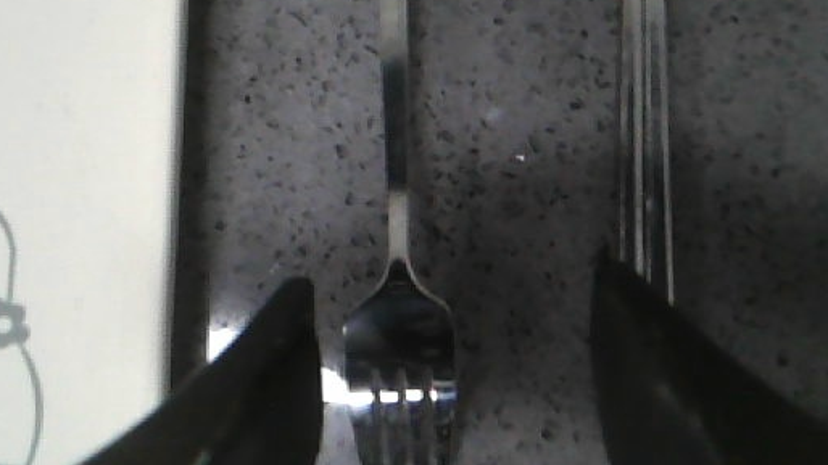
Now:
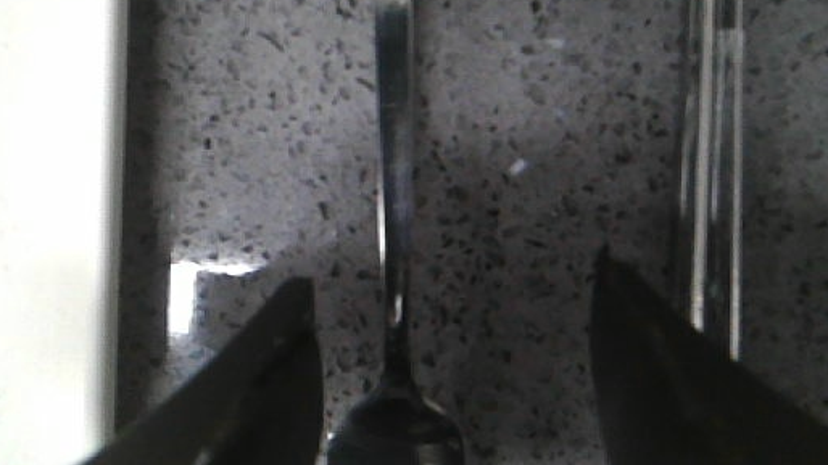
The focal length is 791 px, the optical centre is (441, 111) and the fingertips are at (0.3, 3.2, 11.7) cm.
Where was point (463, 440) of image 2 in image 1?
[453, 330]
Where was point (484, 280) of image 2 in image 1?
[468, 206]
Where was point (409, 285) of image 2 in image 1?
[408, 209]
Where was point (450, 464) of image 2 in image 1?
[444, 347]
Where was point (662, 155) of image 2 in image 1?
[607, 102]
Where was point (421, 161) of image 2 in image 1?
[416, 110]
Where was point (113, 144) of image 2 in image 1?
[175, 108]
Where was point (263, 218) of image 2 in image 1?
[291, 157]
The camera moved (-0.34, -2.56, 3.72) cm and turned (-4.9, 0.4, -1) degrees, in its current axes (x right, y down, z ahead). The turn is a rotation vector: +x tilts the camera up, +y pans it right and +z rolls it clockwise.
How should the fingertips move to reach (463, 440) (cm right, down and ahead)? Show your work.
Match in image 1: (453, 330)
Lens distortion: small
Without the rotation = (453, 330) rotated by (4.9, -0.4, 1) degrees = (444, 259)
Parallax in y = 259 - 440 = -181 px
Pixels from centre = 259 - 111 = 148 px
Depth = (focal length * move down - pixels from centre * move ahead) / parallax = (791 * (-2.56) - 148 * 3.72) / (-181) = (-2024.96 - 550.56) / (-181) = -2575.52 / (-181) = 14.2 cm
Right of the camera = (x - centre x) * depth / focal length = (463 - 441) * 14.2 / 791 = 0.4 cm
Down from the camera = (y - centre y) * depth / focal length = (440 - 111) * 14.2 / 791 = 5.9 cm
From the fingertips = (right, down, depth) - fingertips = (0.4, 5.9, 14.2) - (0.3, 3.2, 11.7) = (0.1, 2.7, 2.5) cm
Is that point where the fingertips would close? no
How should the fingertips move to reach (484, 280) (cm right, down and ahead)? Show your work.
Match in image 1: (468, 206)
Lens distortion: small
Without the rotation = (468, 206) rotated by (4.9, -0.4, 1) degrees = (461, 138)
Parallax in y = 138 - 280 = -142 px
Pixels from centre = 138 - 111 = 27 px
Depth = (focal length * move down - pixels from centre * move ahead) / parallax = (791 * (-2.56) - 27 * 3.72) / (-142) = (-2024.96 - 100.44) / (-142) = -2125.4 / (-142) = 15.0 cm
Right of the camera = (x - centre x) * depth / focal length = (484 - 441) * 15.0 / 791 = 0.8 cm
Down from the camera = (y - centre y) * depth / focal length = (280 - 111) * 15.0 / 791 = 3.2 cm
From the fingertips = (right, down, depth) - fingertips = (0.8, 3.2, 15.0) - (0.3, 3.2, 11.7) = (0.5, 0.0, 3.3) cm
Is that point where the fingertips would close? no
